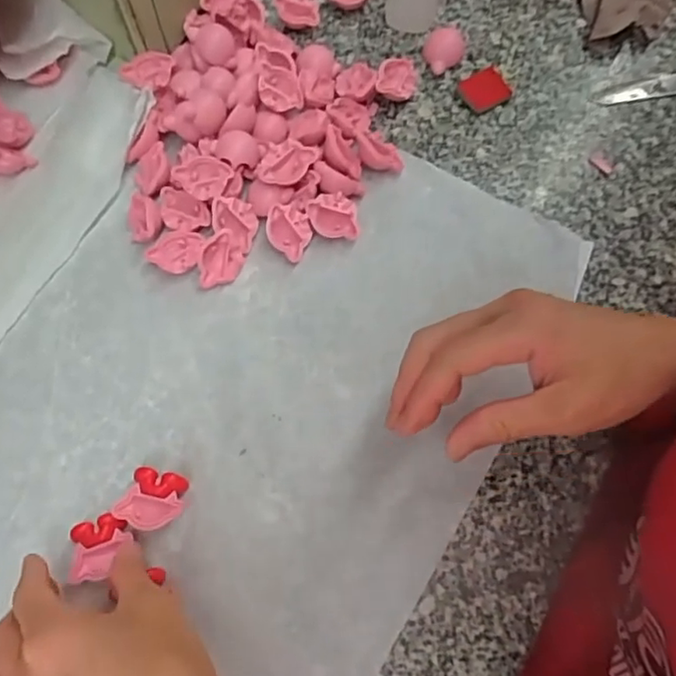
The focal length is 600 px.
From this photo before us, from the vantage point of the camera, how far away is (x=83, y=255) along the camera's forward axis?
38.8 centimetres

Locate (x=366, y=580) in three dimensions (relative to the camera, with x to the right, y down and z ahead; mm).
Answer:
(15, 135, 326)

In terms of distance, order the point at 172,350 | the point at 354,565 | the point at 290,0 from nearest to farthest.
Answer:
1. the point at 354,565
2. the point at 172,350
3. the point at 290,0

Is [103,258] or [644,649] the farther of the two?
[103,258]

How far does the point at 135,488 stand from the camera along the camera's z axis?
32.6cm

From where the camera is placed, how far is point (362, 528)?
33.6cm

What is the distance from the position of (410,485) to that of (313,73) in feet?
0.946

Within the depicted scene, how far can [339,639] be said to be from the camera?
0.315 metres

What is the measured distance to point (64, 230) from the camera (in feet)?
1.277

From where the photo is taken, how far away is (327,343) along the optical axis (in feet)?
1.230

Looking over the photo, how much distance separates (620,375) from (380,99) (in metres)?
0.264

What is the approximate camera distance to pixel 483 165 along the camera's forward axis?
1.382 ft

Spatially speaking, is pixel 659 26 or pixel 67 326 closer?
pixel 67 326

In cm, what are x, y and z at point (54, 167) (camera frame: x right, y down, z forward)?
(-19.4, -11.6, 39.6)

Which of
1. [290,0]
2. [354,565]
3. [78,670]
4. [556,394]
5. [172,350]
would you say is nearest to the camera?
[78,670]

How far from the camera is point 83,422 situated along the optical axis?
13.80 inches

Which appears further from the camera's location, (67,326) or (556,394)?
(67,326)

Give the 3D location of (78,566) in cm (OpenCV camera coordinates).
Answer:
(-14.3, 12.5, 30.9)

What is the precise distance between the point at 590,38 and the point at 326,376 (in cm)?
31.5

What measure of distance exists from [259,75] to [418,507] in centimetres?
29.9

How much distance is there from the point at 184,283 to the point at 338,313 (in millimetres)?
101

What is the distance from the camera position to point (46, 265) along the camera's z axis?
1.240ft

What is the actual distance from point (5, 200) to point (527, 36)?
386mm
